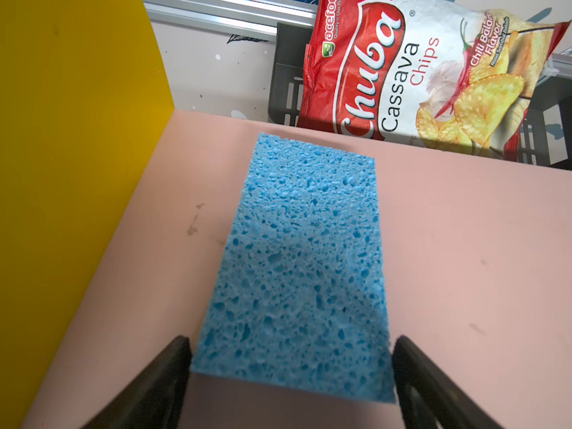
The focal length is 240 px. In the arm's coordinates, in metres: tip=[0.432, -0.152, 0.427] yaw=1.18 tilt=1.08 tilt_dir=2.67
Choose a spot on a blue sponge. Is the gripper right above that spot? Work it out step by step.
Blue sponge: at (296, 324)
Spot straight below the gripper: (287, 349)
Offset right in the image ≈ 0.004 m
Offset up in the image ≈ 0.007 m
Image right, in the arm's axes = (cos(yaw), sin(yaw)) = (cos(1.18), sin(1.18)) = (0.381, 0.925)
Image up, in the arm's axes = (-sin(yaw), cos(yaw)) = (-0.925, 0.381)
Move = offset right · image right + offset up · image up = 0.004 · (0.381, 0.925) + 0.007 · (-0.925, 0.381) = (-0.005, 0.006) m
New position = tip + move = (0.432, -0.152) + (-0.005, 0.006) = (0.427, -0.146) m
Distance to move = √((-0.005)² + 0.006²) = 0.008 m
Lined up (within 0.02 m)? 0.008 < 0.02, so yes
